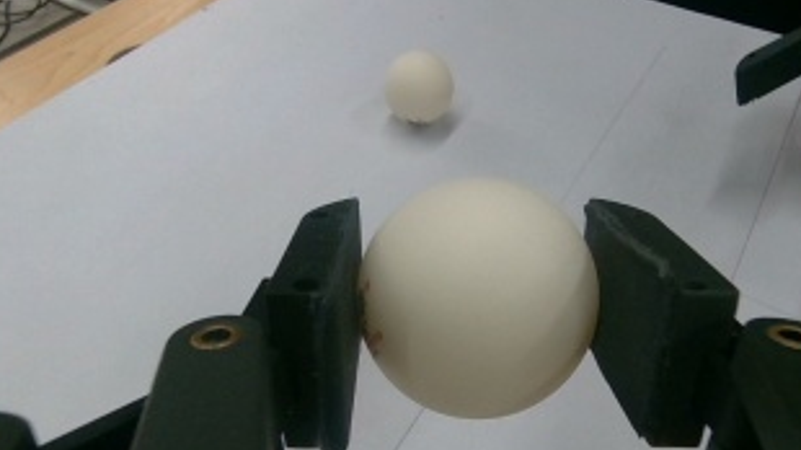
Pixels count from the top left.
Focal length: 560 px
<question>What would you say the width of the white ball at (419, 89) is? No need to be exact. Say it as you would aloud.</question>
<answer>four centimetres</answer>
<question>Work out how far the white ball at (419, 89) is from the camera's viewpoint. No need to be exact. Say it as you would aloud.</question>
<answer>thirty-one centimetres</answer>
